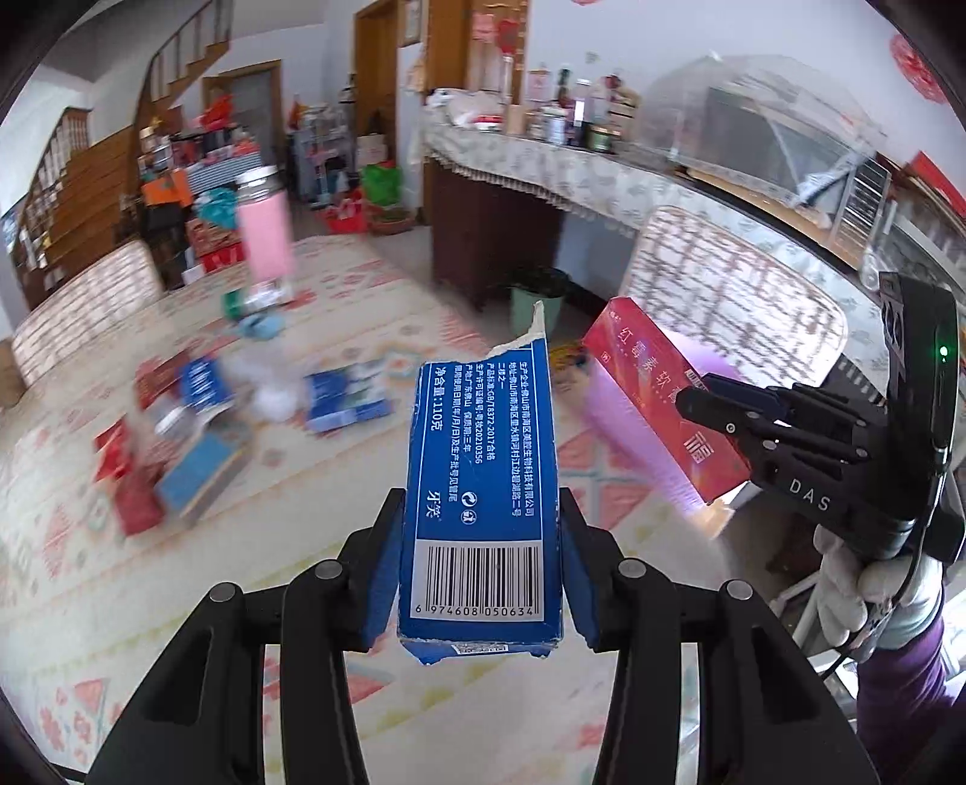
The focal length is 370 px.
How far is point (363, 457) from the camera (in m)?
0.288
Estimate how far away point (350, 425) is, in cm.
31.0
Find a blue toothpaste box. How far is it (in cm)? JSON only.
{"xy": [481, 535], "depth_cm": 10.1}
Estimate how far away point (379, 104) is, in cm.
271.2
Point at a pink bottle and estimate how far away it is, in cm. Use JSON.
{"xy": [263, 205], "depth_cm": 37.7}
